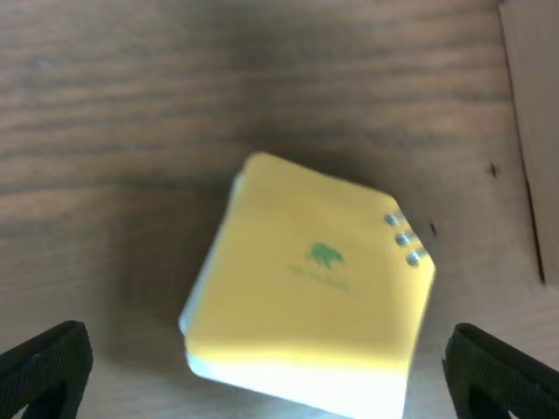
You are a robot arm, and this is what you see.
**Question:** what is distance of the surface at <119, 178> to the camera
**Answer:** About 16.3 cm

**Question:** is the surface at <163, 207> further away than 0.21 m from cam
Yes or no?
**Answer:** No

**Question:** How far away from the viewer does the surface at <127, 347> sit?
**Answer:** About 14.9 cm

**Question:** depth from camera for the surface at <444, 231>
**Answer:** About 16.2 cm

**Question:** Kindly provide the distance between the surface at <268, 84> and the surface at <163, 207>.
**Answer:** About 7.3 cm

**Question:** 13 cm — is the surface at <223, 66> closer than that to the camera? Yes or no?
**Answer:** No

